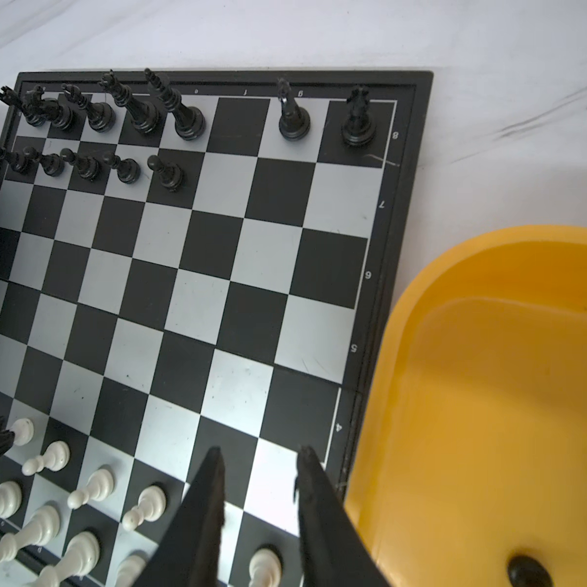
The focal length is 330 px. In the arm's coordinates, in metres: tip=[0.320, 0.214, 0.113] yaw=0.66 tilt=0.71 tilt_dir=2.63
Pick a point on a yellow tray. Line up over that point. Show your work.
Yellow tray: at (511, 356)
Going straight down, the gripper lands at: (303, 409)
Error right in the image: about 0.099 m
Error up in the image: about 0.025 m
Image right, in the arm's axes = (cos(yaw), sin(yaw)) = (cos(0.66), sin(0.66)) = (0.790, 0.613)
Image up, in the arm's axes = (-sin(yaw), cos(yaw)) = (-0.613, 0.790)
Move = error right * image right + error up * image up = 0.099 * (0.790, 0.613) + 0.025 * (-0.613, 0.790) = (0.063, 0.080) m
New position = tip + move = (0.320, 0.214) + (0.063, 0.080) = (0.383, 0.294) m
Length of the move = sqrt(0.063^2 + 0.080^2) = 0.102 m
Lined up to begin with (within 0.02 m)? 0.102 >= 0.02, so no
